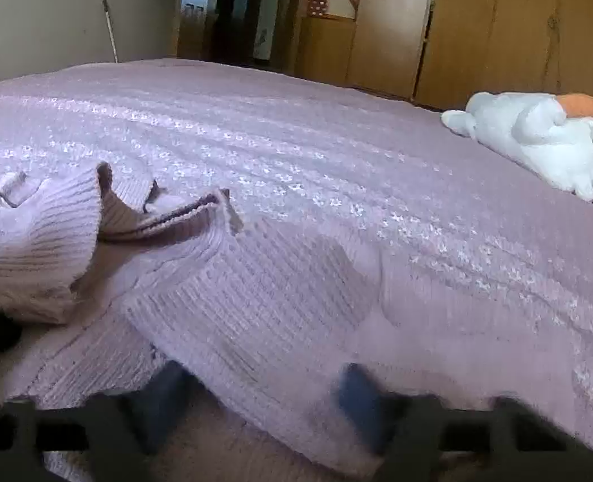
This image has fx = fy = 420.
distance camera the small lilac rib-knit sweater seen at [244, 303]
(Unit: cm) Roughly is fine.
17 centimeters
Tell me the distance from the viewpoint to the mauve bedspread seen at [324, 145]. (Unit: cm) Roughly is fine.
58 centimeters
Which has the lower depth value, pixel [507, 286] or pixel [384, 27]?
pixel [507, 286]
Between pixel [525, 252] and pixel [460, 55], how much farther out is the latter? (Unit: cm) Roughly is fine.
195 centimeters
How much distance separates the camera from pixel [568, 116]? (Unit: cm) Roughly is fine.
73 centimeters
Compared with pixel [30, 38], is pixel [582, 37] farther from the camera?
yep
Estimate the real-world distance between the mauve bedspread seen at [324, 145] and pixel [30, 38]. (Unit: cm) Roughly is fine.
209 centimeters
how far away is the small lilac rib-knit sweater seen at [244, 303] from pixel [384, 27]
(Unit: cm) Roughly is fine.
271 centimeters
